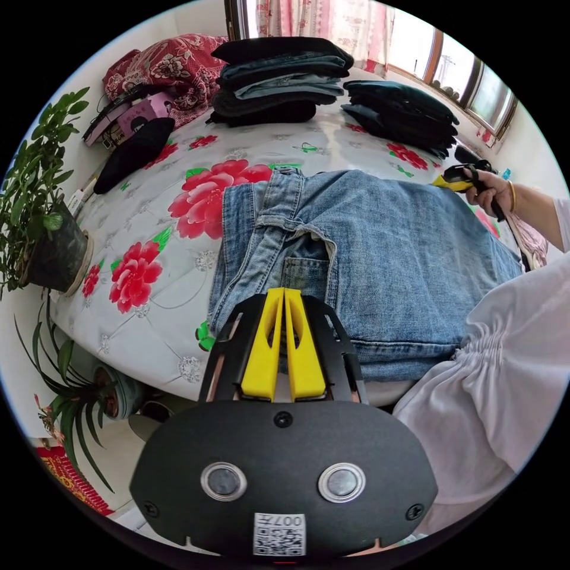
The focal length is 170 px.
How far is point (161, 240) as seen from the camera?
26.0 centimetres

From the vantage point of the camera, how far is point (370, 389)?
186 millimetres

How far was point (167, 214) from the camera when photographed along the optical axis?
10.95 inches

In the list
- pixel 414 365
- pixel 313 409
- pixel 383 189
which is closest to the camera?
pixel 313 409

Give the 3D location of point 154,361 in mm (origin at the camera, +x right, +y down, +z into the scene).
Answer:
(-207, 111, 195)

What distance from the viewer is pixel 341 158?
335 millimetres

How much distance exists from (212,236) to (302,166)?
251 mm

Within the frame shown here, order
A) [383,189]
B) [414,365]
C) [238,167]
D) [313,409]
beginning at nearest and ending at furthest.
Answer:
[313,409] < [414,365] < [383,189] < [238,167]

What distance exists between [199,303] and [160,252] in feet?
0.47

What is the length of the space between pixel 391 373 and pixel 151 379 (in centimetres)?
35.7

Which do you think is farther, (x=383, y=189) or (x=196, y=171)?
(x=196, y=171)

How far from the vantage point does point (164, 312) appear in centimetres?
21.7

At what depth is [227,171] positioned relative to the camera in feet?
1.01

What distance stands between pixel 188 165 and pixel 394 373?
614mm

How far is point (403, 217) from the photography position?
8.93 inches

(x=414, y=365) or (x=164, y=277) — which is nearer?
(x=414, y=365)

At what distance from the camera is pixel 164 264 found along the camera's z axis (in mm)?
244

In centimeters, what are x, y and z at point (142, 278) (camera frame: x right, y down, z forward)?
(-26.7, -2.0, 23.7)

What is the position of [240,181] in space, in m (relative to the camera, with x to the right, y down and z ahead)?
(-0.098, -0.222, 0.297)

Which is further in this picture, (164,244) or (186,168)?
(186,168)

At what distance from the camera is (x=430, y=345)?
16.0 cm

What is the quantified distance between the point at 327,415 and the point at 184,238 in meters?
0.32

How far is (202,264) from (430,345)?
347 millimetres
